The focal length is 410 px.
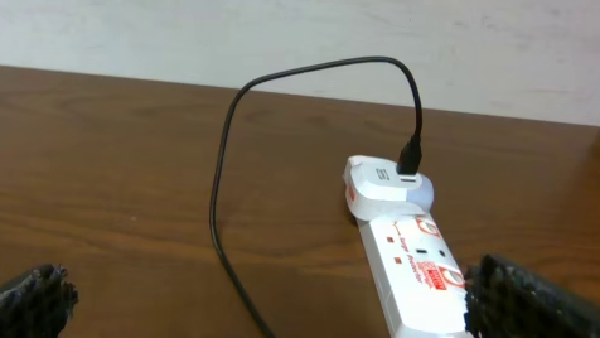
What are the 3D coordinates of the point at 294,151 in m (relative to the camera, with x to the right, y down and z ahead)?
(-0.008, -0.020, 0.477)

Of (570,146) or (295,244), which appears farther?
(570,146)

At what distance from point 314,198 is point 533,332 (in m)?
0.330

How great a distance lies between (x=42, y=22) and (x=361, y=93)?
478mm

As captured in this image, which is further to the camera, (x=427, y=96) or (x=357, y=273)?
(x=427, y=96)

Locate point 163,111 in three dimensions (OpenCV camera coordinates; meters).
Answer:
(-0.179, -0.075, 0.515)

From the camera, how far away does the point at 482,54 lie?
617 mm

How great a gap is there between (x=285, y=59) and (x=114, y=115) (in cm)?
25.5

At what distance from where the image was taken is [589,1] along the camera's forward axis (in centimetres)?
58.6

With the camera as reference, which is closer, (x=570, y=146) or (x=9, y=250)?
(x=9, y=250)

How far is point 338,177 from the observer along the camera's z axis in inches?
17.50

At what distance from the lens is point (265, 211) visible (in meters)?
0.381

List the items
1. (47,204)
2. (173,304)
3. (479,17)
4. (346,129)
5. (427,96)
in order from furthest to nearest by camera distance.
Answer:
(427,96) → (479,17) → (346,129) → (47,204) → (173,304)

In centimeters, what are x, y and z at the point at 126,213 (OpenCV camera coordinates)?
(-15.3, 3.9, 34.8)

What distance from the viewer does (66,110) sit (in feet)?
1.586

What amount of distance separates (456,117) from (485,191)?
18.9 centimetres

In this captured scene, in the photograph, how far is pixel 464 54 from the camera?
2.016 ft

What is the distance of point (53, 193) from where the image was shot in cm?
35.5

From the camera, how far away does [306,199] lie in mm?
405

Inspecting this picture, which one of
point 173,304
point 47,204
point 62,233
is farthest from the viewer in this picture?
point 47,204

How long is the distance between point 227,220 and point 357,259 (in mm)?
116

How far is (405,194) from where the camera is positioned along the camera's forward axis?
357mm

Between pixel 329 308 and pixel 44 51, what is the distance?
1.787ft
